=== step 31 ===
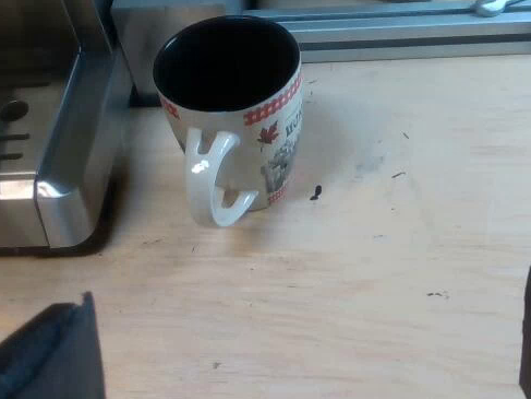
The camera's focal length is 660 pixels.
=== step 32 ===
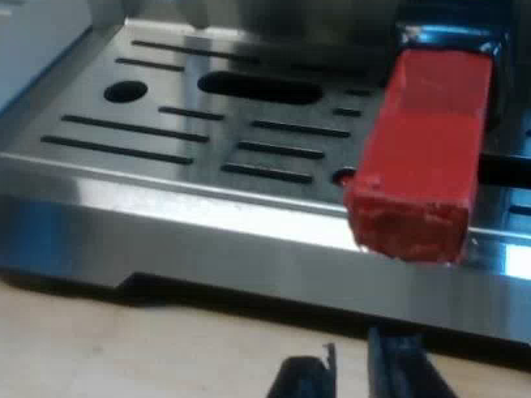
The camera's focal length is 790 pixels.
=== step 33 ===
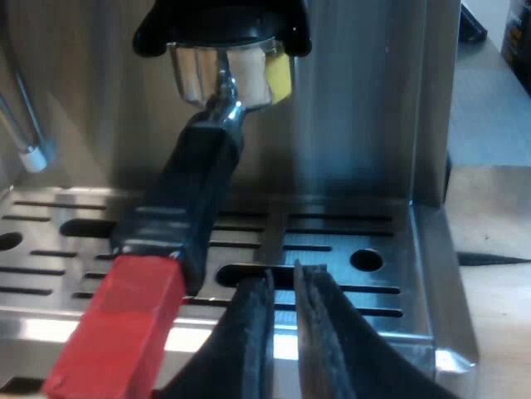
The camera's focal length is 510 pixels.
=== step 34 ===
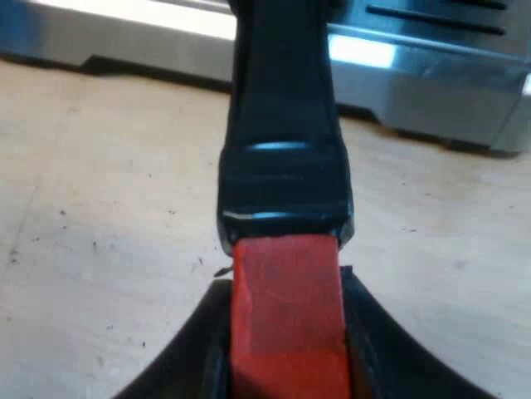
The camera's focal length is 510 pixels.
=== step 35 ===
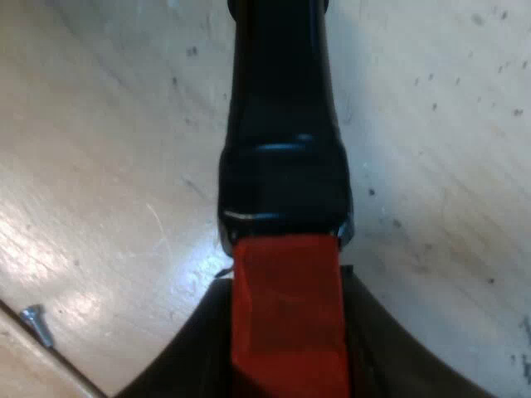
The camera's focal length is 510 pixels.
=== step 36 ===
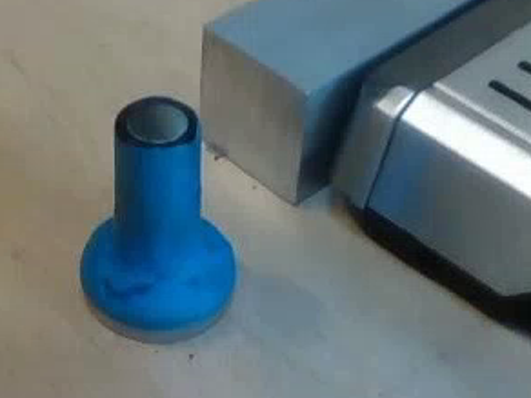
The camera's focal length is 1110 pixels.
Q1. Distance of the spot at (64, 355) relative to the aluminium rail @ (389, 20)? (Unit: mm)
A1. 162 mm

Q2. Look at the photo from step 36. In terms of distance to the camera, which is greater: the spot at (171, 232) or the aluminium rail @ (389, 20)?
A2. the aluminium rail @ (389, 20)

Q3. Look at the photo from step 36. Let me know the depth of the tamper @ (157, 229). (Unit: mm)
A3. 329 mm

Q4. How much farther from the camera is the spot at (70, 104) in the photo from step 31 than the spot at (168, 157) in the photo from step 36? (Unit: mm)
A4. 121 mm

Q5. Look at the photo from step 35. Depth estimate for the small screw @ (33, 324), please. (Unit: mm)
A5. 158 mm

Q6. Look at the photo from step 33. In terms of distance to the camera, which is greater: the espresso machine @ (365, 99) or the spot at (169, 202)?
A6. the espresso machine @ (365, 99)

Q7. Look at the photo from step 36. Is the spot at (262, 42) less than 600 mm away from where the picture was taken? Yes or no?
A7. yes

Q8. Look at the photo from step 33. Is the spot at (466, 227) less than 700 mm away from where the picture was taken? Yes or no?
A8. yes

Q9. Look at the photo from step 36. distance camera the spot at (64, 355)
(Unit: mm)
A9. 338 mm

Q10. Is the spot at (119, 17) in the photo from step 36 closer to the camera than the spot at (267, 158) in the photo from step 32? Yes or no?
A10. no

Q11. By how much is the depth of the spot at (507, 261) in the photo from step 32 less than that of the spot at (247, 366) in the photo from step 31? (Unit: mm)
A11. 101 mm

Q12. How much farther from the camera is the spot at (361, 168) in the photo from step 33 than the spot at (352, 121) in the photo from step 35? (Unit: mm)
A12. 156 mm

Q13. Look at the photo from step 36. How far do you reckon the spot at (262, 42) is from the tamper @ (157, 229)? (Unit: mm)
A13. 86 mm

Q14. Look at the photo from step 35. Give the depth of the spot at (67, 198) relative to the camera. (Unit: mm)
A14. 166 mm

